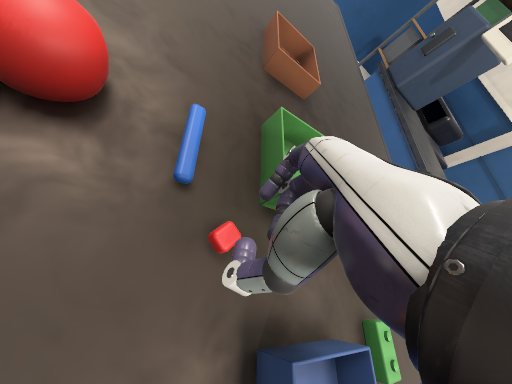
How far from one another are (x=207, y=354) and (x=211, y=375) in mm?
14

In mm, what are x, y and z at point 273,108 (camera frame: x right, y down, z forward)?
(30, -142, 342)

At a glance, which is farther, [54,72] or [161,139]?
[161,139]

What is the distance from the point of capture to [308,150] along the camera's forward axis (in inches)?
4.58

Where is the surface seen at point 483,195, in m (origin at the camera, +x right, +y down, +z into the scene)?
(3.816, 0.059, 3.382)

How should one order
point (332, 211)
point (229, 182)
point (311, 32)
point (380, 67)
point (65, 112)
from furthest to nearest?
point (380, 67), point (311, 32), point (229, 182), point (65, 112), point (332, 211)

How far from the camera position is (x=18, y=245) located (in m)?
0.119

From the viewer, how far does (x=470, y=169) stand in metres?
3.607

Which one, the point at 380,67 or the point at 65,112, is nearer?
the point at 65,112

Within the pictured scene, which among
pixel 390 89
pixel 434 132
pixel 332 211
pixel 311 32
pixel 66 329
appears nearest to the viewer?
pixel 332 211

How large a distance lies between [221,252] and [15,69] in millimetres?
188

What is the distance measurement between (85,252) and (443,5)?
6.979 meters

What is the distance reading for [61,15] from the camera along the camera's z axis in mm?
130

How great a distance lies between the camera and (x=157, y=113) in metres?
0.206

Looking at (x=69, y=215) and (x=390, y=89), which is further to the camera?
(x=390, y=89)

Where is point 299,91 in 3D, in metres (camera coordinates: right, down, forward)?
(0.087, -0.202, 0.405)

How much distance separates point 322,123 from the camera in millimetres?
439

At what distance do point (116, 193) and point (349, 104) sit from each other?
2.125ft

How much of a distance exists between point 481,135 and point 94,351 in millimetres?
5537

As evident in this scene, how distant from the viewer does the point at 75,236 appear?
13.6 cm

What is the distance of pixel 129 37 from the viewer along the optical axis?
219 mm

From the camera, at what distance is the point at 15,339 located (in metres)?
0.107

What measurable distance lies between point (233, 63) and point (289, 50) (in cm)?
21.1
